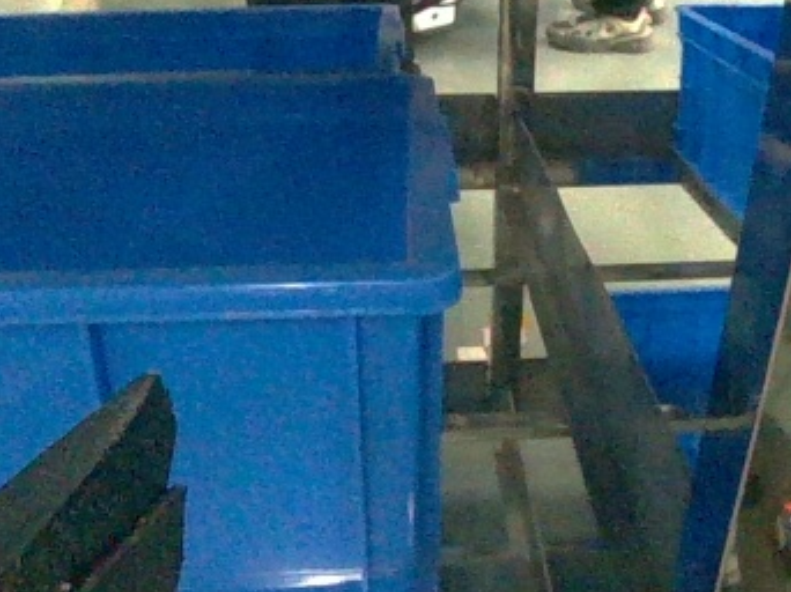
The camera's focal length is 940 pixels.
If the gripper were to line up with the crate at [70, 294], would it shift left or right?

left

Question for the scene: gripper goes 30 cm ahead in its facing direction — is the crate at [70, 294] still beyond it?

No

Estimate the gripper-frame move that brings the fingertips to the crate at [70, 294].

15.2 cm to the left, 13.3 cm down and 18.7 cm forward

